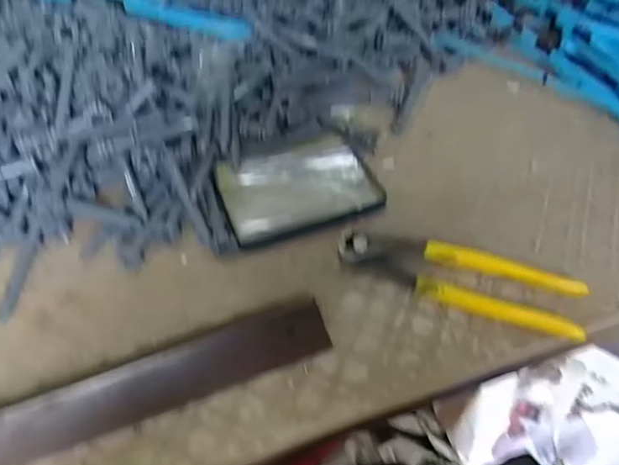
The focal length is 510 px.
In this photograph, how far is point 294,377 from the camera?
1.097 feet

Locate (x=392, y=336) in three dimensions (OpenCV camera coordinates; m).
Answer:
(0.055, 0.071, 0.355)

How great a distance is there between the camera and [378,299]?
0.372 metres

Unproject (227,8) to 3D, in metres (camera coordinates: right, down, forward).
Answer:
(-0.087, -0.232, 0.524)

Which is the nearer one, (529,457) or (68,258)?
(68,258)

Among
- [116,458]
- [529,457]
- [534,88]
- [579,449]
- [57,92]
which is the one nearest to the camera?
[116,458]

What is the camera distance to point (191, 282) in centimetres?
38.4

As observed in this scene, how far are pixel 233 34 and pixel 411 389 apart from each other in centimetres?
35.2

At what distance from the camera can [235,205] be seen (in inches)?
16.78

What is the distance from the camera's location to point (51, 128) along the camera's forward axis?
17.23 inches

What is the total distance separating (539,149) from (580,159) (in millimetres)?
33

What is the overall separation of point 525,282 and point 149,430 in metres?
0.272

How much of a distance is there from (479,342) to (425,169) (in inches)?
6.44

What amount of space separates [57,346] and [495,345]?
0.992 feet

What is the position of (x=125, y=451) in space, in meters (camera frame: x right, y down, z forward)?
(-0.113, 0.134, 0.302)

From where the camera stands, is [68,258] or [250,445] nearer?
[250,445]

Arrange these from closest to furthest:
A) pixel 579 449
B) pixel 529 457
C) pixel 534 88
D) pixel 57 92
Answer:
pixel 57 92
pixel 534 88
pixel 579 449
pixel 529 457

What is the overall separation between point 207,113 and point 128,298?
189 mm

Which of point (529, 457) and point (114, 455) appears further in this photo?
point (529, 457)

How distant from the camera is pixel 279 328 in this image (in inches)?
13.39

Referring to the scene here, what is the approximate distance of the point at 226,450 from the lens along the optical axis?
0.304 m

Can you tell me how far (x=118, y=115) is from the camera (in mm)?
434

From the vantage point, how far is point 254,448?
306 mm
